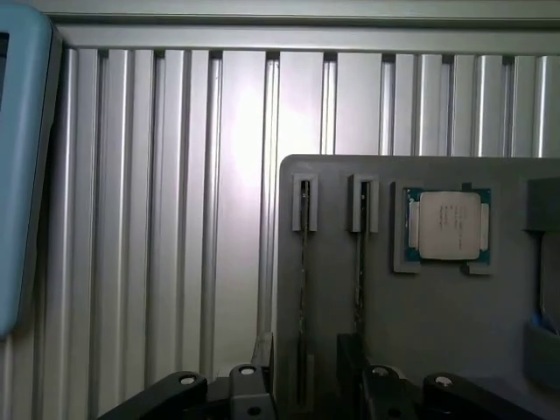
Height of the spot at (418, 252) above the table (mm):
20
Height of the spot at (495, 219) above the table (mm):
20
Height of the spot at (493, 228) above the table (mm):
20
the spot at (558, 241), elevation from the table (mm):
31
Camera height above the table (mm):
237
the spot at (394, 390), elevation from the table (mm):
144
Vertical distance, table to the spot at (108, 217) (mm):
0
